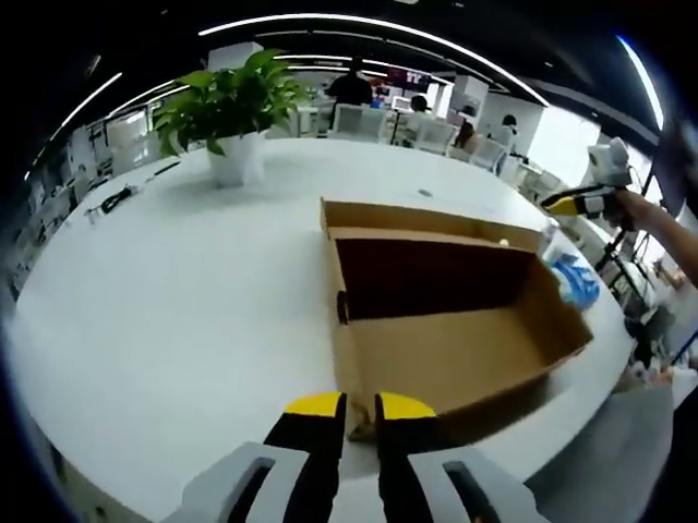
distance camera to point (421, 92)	223.0 cm
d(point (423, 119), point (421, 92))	88.9 cm
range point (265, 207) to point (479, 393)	44.9 cm
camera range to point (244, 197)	41.6 cm
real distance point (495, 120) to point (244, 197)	616.1 cm
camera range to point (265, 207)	39.4 cm
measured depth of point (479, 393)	20.3 cm
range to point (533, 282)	26.9 cm
